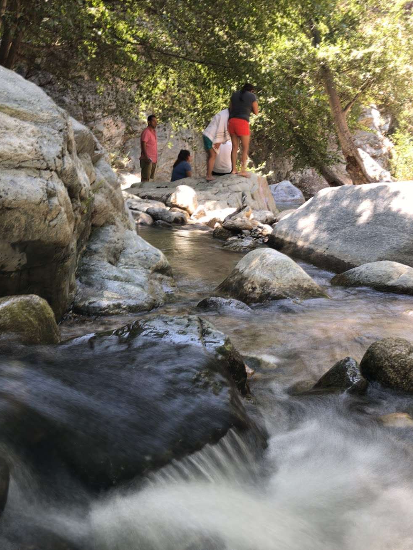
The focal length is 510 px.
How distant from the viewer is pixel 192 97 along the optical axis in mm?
12481

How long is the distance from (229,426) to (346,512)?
649mm

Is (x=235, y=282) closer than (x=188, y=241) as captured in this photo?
Yes

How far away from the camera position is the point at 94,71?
36.6 ft

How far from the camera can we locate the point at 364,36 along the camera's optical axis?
14679mm

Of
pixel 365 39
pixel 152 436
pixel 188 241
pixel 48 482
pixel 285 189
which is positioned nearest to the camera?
pixel 48 482

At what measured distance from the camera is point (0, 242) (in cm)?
335

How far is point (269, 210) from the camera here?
14.3m

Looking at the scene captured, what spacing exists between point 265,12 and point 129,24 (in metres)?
2.98

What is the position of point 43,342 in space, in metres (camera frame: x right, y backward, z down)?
(-1.01, -3.16, 0.42)

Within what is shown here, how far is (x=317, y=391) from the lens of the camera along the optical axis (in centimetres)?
322

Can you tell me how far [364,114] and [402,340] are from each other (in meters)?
27.5

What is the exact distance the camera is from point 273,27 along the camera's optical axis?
36.7 feet

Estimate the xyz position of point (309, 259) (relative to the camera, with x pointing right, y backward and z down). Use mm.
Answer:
(1591, -7879, -240)

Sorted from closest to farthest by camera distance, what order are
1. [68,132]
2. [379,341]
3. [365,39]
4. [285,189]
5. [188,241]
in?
[379,341] < [68,132] < [188,241] < [365,39] < [285,189]

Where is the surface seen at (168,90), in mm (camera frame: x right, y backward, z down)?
(-921, -12225, -4428)

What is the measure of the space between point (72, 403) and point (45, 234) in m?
1.64

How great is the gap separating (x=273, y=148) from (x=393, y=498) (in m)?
24.1

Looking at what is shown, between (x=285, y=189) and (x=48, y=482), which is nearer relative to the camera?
(x=48, y=482)

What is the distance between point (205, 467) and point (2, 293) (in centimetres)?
201

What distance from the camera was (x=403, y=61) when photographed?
15122 millimetres

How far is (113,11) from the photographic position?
31.6 ft

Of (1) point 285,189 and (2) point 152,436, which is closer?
(2) point 152,436
